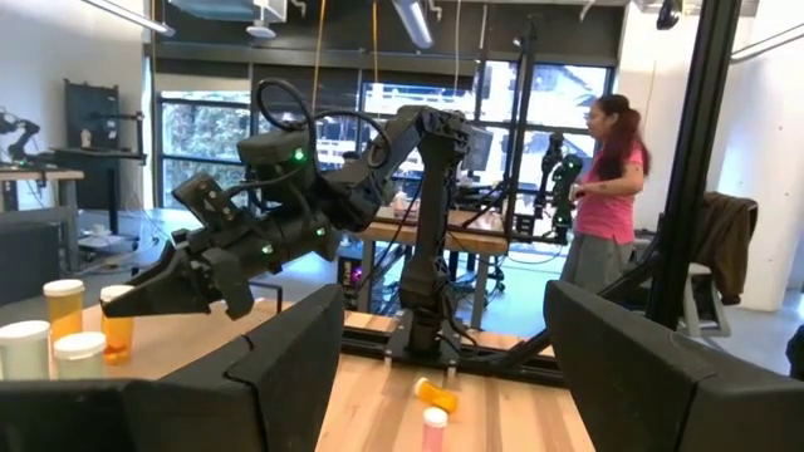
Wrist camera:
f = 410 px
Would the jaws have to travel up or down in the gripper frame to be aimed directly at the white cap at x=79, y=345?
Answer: The gripper should go down.
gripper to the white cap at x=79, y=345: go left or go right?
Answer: Left, no doubt.
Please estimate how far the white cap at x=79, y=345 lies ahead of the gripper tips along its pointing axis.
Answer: It's 12.0 cm.
